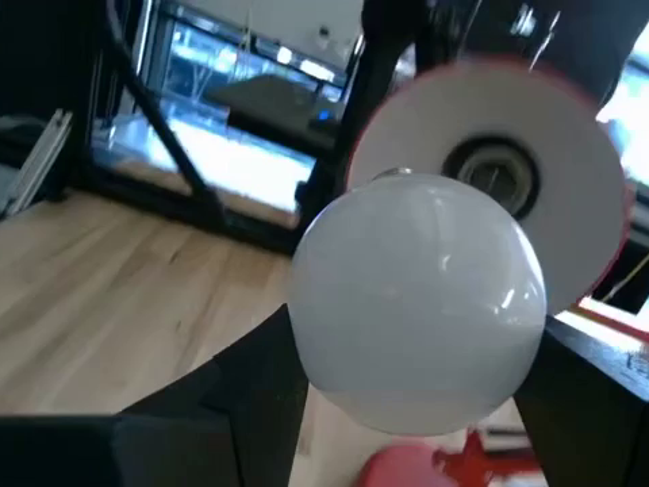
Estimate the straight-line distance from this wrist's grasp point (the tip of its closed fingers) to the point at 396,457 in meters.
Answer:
0.357

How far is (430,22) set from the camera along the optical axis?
50.8cm

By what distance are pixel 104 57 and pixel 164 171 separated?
0.742 feet

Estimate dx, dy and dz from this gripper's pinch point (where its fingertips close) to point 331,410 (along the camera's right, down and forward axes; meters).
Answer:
(-0.012, 0.154, 0.343)

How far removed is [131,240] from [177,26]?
262.5 centimetres

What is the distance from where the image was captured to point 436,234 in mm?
79

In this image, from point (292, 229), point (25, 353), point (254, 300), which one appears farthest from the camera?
point (292, 229)

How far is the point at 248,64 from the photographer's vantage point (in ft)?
8.946

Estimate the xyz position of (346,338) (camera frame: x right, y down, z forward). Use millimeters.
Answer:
(4, 18, 82)

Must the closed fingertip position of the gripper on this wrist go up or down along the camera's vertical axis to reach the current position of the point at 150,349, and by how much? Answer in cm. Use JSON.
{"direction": "down", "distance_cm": 8.7}

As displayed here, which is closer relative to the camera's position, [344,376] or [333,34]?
[344,376]

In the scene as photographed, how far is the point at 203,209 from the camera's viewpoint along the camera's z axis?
0.677 meters

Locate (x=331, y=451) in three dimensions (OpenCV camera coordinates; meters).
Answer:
(0.008, 0.195, 0.408)

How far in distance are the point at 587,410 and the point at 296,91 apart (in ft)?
4.125

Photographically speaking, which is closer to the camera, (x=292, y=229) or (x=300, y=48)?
(x=292, y=229)

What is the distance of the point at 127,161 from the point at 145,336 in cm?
40.9

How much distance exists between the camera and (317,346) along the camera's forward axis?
86mm

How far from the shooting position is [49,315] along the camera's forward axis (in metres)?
0.448

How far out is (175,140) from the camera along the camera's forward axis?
631 millimetres

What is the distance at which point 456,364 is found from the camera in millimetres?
78

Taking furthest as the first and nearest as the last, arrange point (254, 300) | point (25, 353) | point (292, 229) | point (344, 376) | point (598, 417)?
point (292, 229) → point (254, 300) → point (25, 353) → point (344, 376) → point (598, 417)

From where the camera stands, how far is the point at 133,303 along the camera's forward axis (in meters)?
0.501

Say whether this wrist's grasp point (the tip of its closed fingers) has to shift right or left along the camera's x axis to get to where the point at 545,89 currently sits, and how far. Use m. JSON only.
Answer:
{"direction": "right", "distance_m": 0.083}

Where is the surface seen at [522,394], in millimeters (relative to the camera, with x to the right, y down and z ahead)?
(41, 31, 87)

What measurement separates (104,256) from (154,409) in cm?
55.4

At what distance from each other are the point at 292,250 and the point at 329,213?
0.600 metres

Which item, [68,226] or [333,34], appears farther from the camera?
[333,34]
